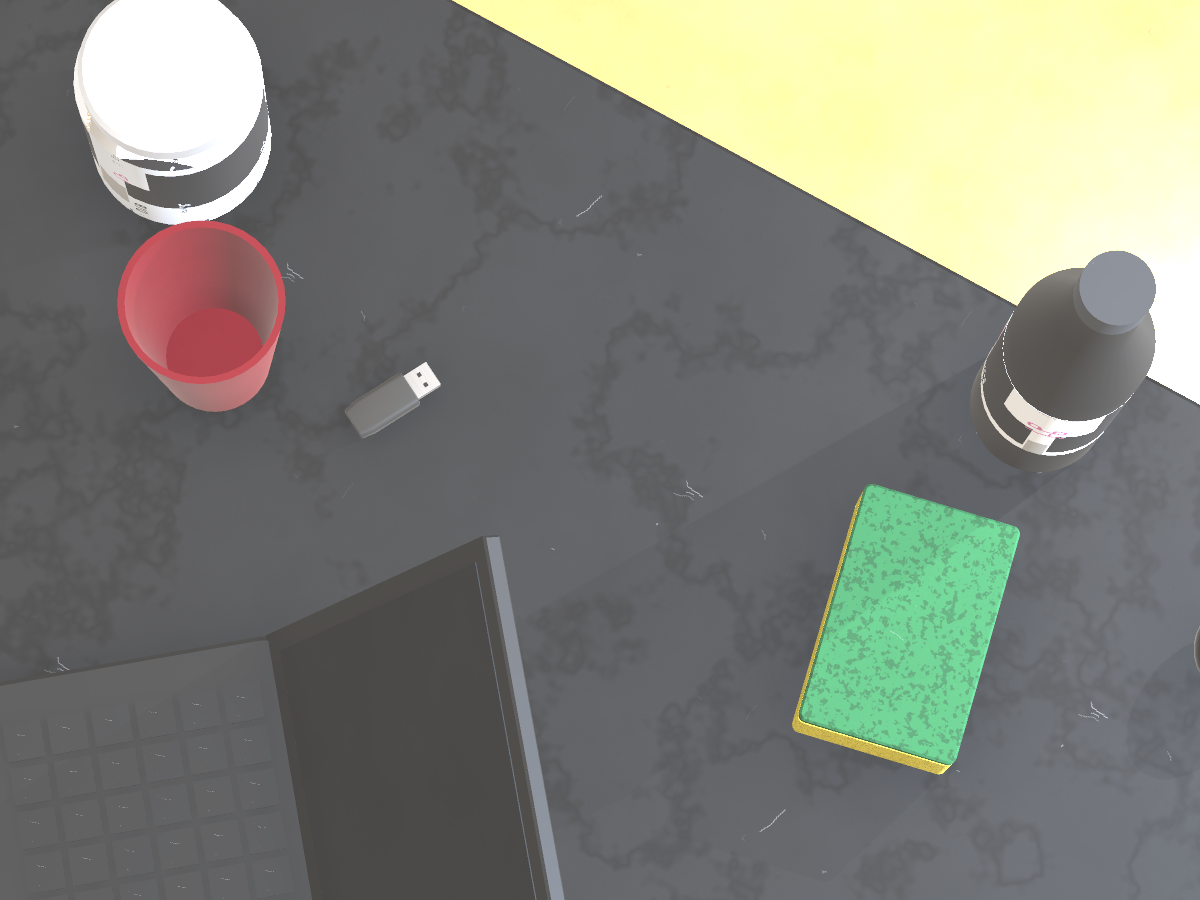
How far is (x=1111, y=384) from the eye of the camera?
1.75m

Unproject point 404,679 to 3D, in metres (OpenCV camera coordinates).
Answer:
(-0.080, 0.094, 1.766)

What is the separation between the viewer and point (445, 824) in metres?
1.75

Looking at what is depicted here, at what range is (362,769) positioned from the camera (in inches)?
70.80

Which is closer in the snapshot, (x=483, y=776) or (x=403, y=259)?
(x=483, y=776)

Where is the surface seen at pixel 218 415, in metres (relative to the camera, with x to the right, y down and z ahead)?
(-0.167, -0.015, 1.890)

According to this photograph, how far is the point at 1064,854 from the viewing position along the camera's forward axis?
186.7 cm

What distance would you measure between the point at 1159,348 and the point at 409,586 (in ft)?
2.90

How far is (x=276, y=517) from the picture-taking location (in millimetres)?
1883

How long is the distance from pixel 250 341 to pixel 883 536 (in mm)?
291

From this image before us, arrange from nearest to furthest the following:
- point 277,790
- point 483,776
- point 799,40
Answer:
point 483,776
point 277,790
point 799,40

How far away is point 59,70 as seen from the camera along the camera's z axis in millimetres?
1917

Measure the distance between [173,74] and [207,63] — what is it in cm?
1.5

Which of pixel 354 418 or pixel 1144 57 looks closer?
pixel 354 418

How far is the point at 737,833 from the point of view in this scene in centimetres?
186.4

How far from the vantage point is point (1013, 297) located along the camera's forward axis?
2.54 m

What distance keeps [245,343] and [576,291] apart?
0.484 feet
